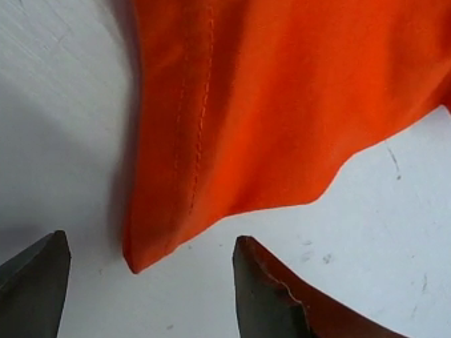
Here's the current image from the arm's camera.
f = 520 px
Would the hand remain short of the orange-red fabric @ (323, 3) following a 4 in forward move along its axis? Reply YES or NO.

NO

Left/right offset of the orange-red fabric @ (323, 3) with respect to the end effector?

right by 5.0 cm

